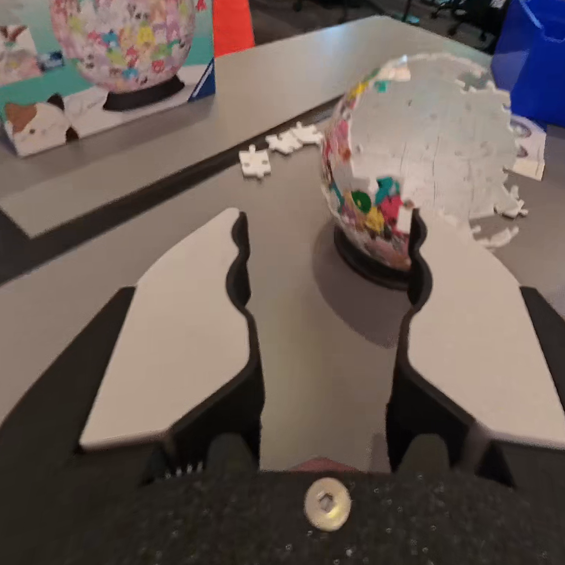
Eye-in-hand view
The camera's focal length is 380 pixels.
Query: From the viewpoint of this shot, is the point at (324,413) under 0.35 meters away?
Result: Yes.
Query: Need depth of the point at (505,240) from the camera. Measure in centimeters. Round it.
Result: Around 20 centimeters.
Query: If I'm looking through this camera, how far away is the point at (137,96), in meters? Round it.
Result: Around 0.34 meters.
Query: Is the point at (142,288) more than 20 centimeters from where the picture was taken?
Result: No.
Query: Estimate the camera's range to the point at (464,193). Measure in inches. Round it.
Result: Around 8 inches.
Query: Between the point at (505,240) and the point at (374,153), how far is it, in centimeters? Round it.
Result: Around 9 centimeters.
